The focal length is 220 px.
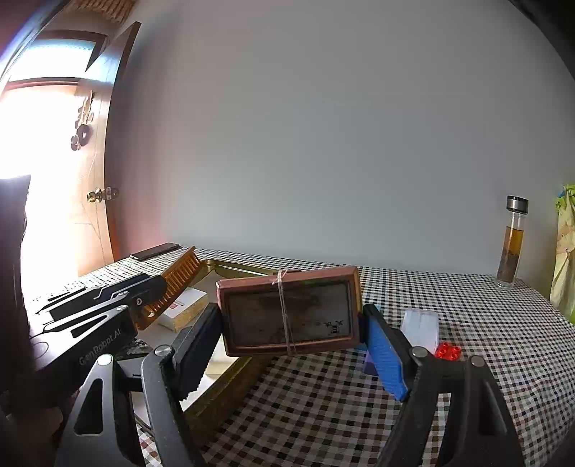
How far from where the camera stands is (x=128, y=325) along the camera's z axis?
0.299 ft

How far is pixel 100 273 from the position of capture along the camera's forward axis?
414 millimetres

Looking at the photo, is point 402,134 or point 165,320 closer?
point 165,320

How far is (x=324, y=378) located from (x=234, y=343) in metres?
0.138

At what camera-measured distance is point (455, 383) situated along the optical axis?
5.1cm

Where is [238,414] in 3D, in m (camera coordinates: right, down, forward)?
(-0.045, 0.146, 0.149)

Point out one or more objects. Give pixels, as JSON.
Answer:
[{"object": "string-tied brown box", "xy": [288, 311]}]

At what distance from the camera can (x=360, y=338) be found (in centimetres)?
9.9

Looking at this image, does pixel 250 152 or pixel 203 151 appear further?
pixel 203 151

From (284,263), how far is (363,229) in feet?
0.670

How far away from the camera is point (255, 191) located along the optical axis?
559 millimetres

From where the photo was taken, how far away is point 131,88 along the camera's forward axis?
24.95 inches

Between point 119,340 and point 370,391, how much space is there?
0.210 m

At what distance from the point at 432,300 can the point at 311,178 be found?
1.221 feet

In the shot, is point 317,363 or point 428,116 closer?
point 317,363

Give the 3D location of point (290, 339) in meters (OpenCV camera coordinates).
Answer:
(0.000, 0.045, 0.101)

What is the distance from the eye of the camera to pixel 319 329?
0.329 feet

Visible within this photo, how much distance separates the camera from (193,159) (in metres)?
0.602
